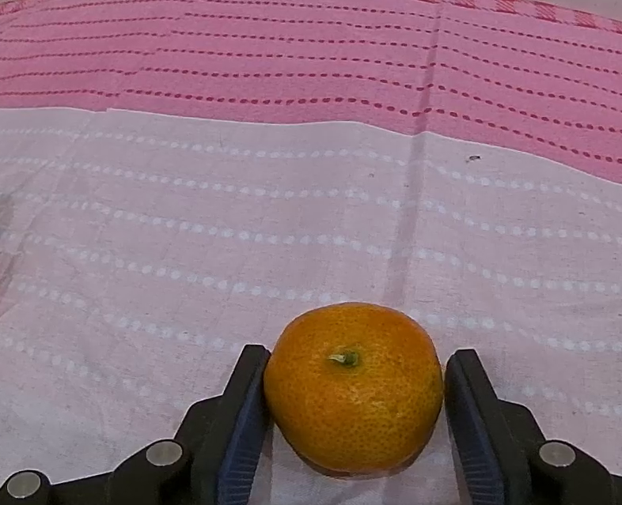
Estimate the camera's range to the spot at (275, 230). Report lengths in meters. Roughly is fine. approximately 0.16 m
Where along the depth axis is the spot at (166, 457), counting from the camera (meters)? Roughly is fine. approximately 0.08 m
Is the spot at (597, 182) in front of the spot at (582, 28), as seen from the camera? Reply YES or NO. YES
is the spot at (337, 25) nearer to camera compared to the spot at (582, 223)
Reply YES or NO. NO
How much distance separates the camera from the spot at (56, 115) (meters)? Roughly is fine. approximately 0.21 m
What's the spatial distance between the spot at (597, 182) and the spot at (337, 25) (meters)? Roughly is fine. approximately 0.16 m
